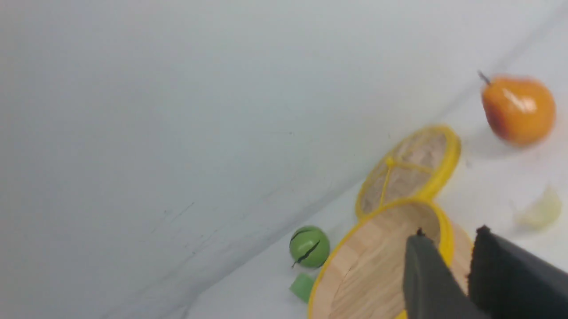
Measured from the camera, pixel column 195, row 114 is 85 cm away.
Measured in 3D, the distance from pixel column 546, row 71 to pixel column 509, row 85 is 16 cm.
Of pixel column 440, row 169 and pixel column 509, row 85, the one farther from the camera is pixel column 440, row 169.
